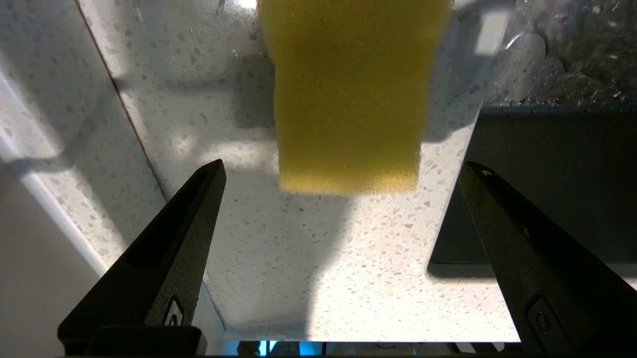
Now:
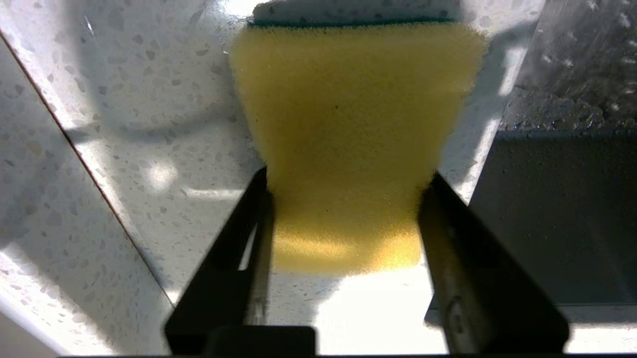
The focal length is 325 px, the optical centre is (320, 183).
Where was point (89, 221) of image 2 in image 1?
[117, 138]
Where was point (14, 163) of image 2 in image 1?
[58, 62]
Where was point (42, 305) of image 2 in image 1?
[76, 204]
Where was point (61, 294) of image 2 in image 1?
[93, 195]
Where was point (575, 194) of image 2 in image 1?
[577, 165]
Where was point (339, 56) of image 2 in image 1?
out of view
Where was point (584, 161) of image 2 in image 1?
[588, 136]
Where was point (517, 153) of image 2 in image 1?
[521, 128]
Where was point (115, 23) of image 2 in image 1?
out of view
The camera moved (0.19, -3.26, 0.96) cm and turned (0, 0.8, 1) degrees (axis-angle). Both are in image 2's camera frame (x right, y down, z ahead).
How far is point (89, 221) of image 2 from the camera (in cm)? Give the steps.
Match in image 1: (117, 138)
Lens distortion: small
Corrected for the turn = (117, 138) rotated by (0, -0.8, -1) degrees = (110, 141)
Disparity in y = 141 - 221 = -80 px
Pixels from centre = 141 - 183 = -42 px
Depth = (focal length × move down - pixels from centre × move ahead) / disparity = (325 × (-3.26) - (-42) × 0.96) / (-80) = (-1059.5 - (-40.32)) / (-80) = -1019.18 / (-80) = 12.7 cm
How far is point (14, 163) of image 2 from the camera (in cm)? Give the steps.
Match in image 1: (58, 62)
Lens distortion: small
Corrected for the turn = (58, 62) rotated by (0, -0.8, -1) degrees = (48, 65)
Disparity in y = 65 - 163 = -98 px
Pixels from centre = 65 - 183 = -118 px
Depth = (focal length × move down - pixels from centre × move ahead) / disparity = (325 × (-3.26) - (-118) × 0.96) / (-98) = (-1059.5 - (-113.28)) / (-98) = -946.22 / (-98) = 9.7 cm
